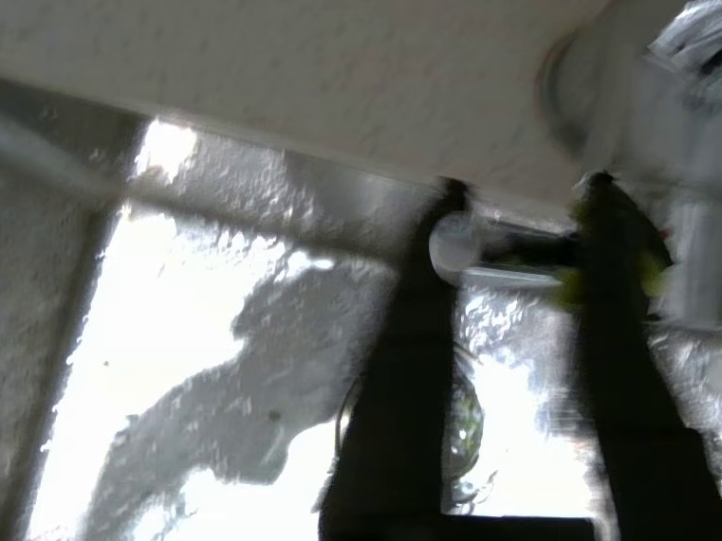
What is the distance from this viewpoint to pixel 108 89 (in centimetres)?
20.7

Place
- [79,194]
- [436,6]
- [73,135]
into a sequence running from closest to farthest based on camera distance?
[436,6], [73,135], [79,194]

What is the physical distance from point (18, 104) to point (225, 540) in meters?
0.291

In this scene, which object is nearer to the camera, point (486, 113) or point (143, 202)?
point (486, 113)

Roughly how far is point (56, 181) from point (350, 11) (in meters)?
0.202

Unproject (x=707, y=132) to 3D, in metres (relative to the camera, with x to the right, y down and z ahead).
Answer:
(0.085, -0.034, 0.141)

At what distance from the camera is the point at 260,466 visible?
405 mm

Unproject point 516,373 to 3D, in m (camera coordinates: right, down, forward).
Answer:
(0.105, 0.069, 0.404)

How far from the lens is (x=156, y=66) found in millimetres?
206

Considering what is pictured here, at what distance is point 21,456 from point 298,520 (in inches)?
6.50

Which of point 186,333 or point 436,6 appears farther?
point 186,333

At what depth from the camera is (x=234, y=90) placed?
0.205 meters

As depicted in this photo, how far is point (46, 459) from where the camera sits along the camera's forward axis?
40.0 cm

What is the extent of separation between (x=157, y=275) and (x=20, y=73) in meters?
0.204

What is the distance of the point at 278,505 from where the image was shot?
1.329 feet

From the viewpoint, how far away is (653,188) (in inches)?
5.77

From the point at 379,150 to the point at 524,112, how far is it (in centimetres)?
5.0

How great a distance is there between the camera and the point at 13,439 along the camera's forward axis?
373mm

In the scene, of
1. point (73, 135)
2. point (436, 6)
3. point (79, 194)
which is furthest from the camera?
point (79, 194)

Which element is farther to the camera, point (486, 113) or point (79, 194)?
point (79, 194)

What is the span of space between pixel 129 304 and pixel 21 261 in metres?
0.073

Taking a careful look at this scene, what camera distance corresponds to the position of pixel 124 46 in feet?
0.675

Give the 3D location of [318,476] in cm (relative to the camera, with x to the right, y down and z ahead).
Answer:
(-2.6, 13.2, 40.5)
